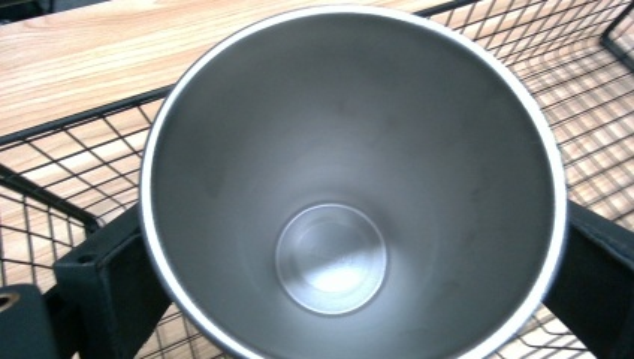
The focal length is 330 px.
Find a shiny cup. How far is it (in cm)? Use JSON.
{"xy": [352, 183], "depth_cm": 14.4}
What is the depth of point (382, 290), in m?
0.137
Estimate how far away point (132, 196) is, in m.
0.183
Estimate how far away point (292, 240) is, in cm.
15.6
